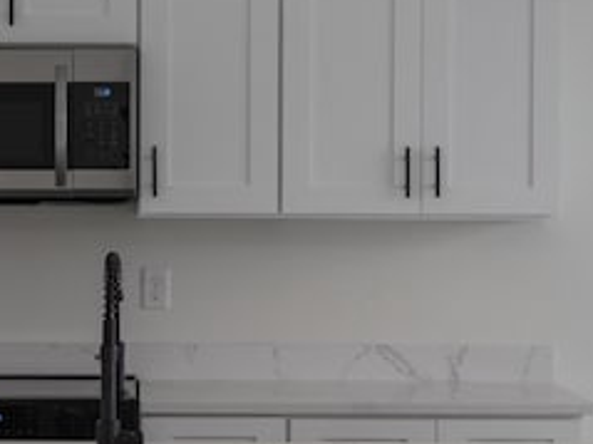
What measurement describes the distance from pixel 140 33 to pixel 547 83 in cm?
107

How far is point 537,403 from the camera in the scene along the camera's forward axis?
4220 mm

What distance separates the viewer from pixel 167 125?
424cm

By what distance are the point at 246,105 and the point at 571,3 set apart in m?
1.03

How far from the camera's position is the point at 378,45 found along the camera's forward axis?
4.28 meters

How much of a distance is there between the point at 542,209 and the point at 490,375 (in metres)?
0.57

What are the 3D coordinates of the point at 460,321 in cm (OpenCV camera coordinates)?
(46, 28, 465)

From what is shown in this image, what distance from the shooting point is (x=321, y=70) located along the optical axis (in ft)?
14.0

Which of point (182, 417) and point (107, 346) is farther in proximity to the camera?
point (182, 417)

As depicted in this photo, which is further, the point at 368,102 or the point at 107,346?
the point at 368,102

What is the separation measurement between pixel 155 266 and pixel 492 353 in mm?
981

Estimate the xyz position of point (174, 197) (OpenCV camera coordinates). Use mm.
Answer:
(-319, -65, 4243)

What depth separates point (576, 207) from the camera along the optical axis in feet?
15.3

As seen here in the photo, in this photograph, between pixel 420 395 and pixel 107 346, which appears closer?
pixel 107 346

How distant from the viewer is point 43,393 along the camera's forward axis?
4.11 m

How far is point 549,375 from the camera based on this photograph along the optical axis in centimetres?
465

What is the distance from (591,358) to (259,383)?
947 millimetres

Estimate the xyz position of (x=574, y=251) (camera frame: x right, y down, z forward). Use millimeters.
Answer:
(781, 83, 4678)

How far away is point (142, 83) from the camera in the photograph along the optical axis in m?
4.24

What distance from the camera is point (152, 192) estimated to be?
4233 mm

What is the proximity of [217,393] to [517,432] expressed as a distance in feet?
2.57
